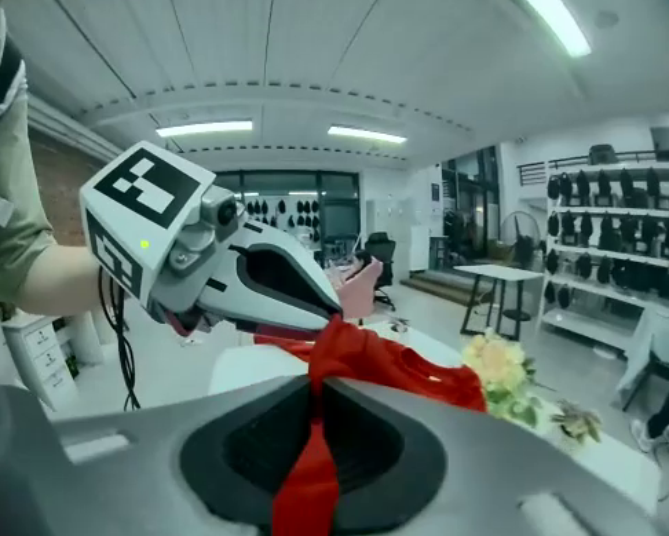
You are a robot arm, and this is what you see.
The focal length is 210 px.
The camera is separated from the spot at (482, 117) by 8 feet.
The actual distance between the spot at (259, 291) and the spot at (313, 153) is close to 15 feet.
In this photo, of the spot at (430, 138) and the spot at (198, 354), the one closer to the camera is the spot at (198, 354).
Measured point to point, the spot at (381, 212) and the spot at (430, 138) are 6 feet apart.
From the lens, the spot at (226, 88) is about 6 feet away.
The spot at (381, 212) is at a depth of 14 feet.
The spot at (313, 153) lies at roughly 13 feet from the camera.
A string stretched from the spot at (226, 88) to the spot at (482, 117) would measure 11 feet.
